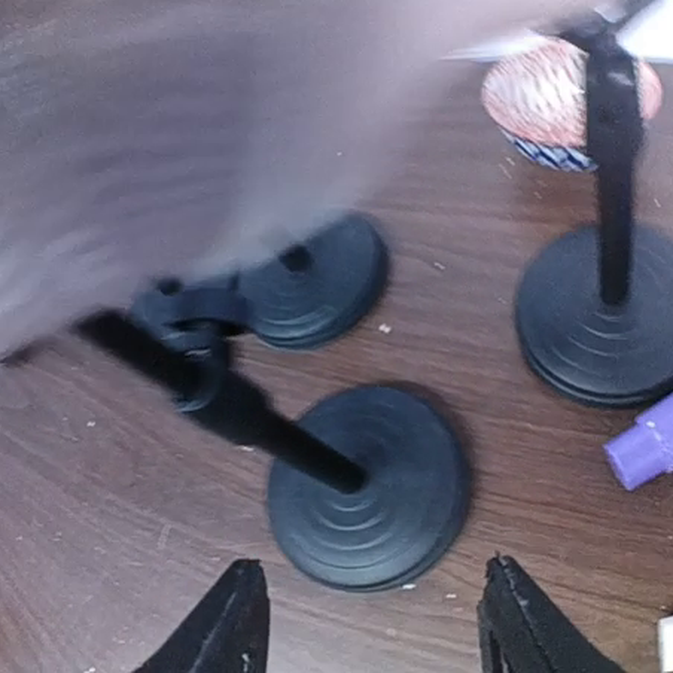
Input: Is the close stand at <316, 292> at a distance of less than 7 inches from the tips of the gripper fingers?
A. Yes
B. No
Output: B
